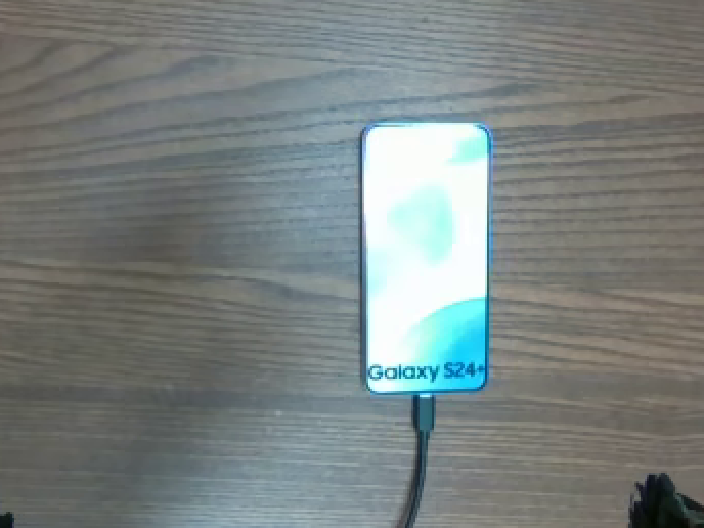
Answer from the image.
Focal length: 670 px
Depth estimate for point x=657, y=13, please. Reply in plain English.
Maybe 41.5cm.
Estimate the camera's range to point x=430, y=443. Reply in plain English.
Depth: 40.8cm.
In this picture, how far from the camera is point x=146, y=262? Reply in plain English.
It's 37.6cm away.
